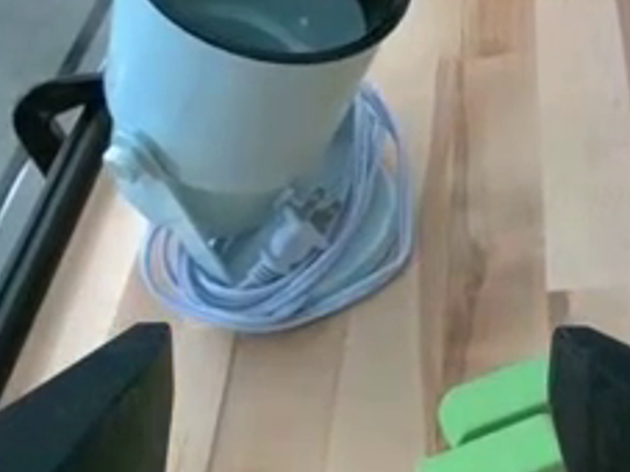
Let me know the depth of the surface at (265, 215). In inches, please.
It's 16.0 inches away.
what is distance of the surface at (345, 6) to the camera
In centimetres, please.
39.6 centimetres.
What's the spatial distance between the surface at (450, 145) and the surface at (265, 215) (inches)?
About 4.7 inches apart.
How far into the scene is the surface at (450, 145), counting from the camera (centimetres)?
It's about 47.0 centimetres away.
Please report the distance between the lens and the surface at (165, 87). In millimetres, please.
It's roughly 341 millimetres from the lens.
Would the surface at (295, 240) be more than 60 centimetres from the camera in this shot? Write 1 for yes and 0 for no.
0
